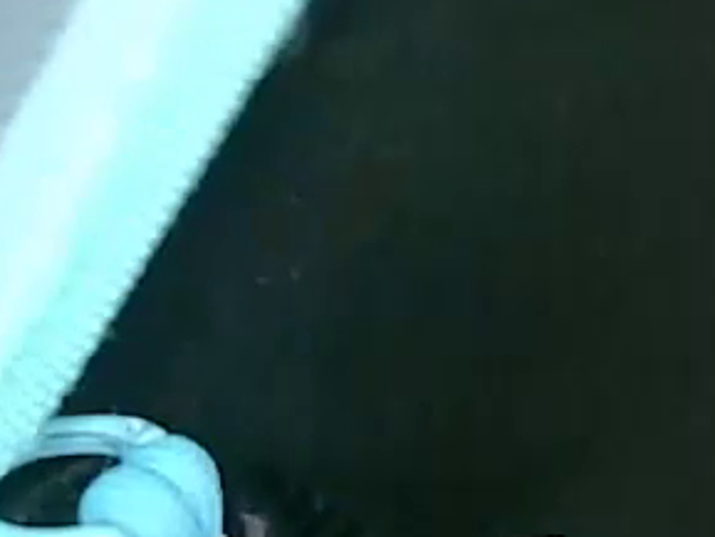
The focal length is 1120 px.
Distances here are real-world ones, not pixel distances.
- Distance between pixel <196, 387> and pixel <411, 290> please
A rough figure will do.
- about 0.03 metres
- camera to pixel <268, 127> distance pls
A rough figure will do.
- about 0.13 metres
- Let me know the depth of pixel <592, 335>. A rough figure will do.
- about 0.15 metres
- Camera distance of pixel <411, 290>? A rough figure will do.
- about 0.14 metres
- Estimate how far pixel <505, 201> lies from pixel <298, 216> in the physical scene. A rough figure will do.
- about 0.03 metres
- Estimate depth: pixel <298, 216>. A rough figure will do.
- about 0.13 metres
